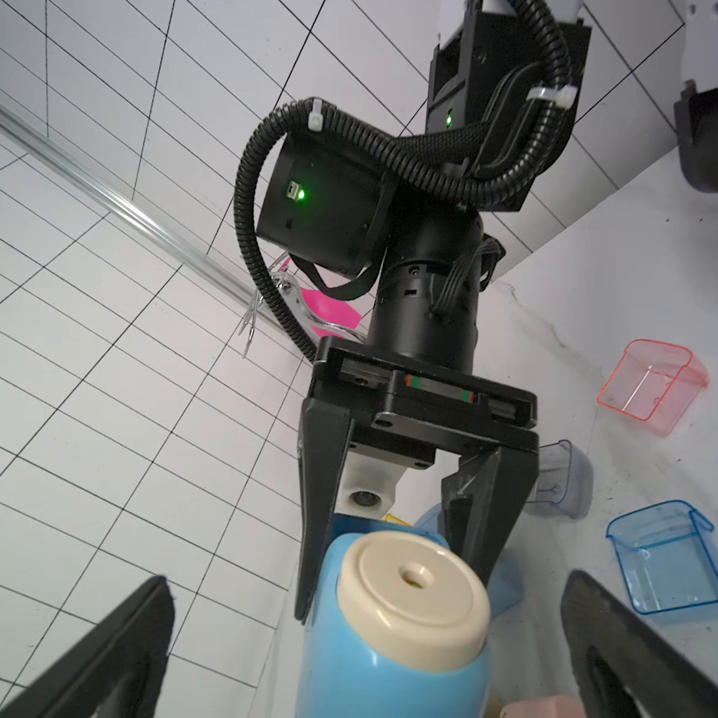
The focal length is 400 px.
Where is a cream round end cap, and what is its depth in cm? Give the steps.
Pixel: (412, 596)
Endpoints: (385, 657), (441, 546)
Span in pixels = √((441 − 385)² + (657 − 546)²) = 124 px
Physical span ≈ 3.6 cm
Distance from the camera = focal length × physical span / span in pixels = 400 × 3.6 / 124 = 11.6 cm
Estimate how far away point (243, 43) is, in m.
0.548
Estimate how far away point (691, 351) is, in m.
0.319
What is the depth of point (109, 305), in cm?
71.8
